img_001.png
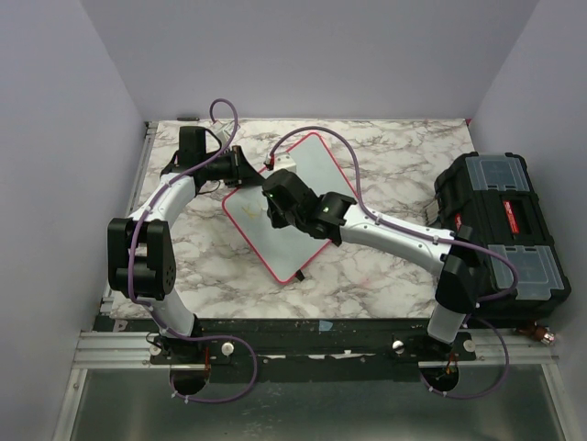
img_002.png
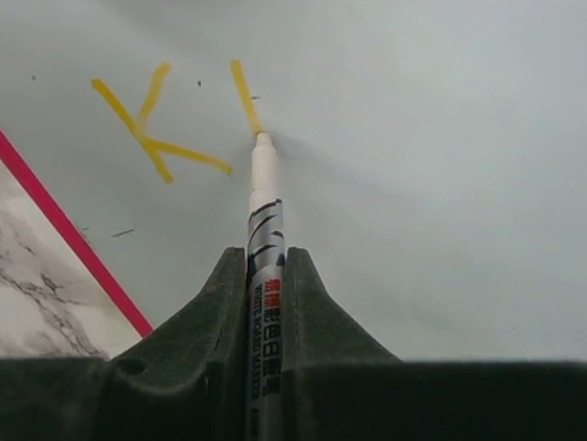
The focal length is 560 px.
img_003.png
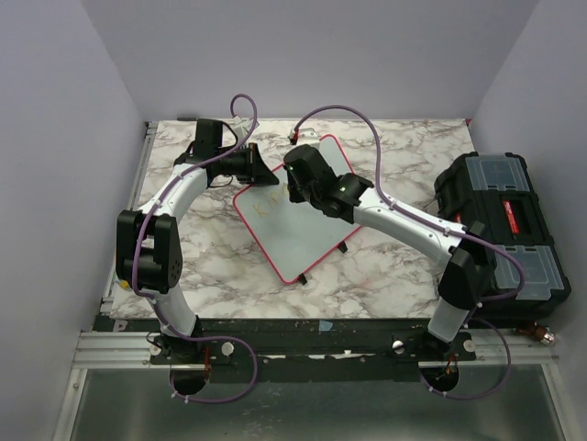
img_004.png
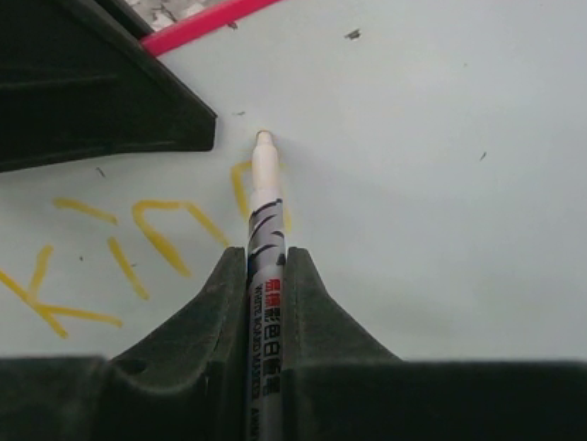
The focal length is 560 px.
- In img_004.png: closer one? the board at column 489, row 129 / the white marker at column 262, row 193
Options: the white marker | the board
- the white marker
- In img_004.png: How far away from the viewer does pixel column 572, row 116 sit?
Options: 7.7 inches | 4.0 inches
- 7.7 inches
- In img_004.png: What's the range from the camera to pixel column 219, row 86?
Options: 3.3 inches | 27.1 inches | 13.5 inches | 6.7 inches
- 6.7 inches
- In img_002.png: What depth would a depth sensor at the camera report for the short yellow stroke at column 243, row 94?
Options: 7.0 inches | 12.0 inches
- 7.0 inches
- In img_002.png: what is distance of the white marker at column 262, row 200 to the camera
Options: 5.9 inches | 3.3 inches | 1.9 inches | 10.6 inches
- 5.9 inches
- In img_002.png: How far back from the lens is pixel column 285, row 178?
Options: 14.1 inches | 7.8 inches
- 7.8 inches
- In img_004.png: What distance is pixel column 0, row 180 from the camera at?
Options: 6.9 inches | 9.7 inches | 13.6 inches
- 6.9 inches
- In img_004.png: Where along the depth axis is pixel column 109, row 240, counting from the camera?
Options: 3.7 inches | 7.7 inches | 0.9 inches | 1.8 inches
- 7.7 inches
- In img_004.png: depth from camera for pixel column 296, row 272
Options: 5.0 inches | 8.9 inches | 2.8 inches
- 5.0 inches
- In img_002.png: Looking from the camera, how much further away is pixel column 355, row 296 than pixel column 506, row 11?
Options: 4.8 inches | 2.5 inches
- 2.5 inches
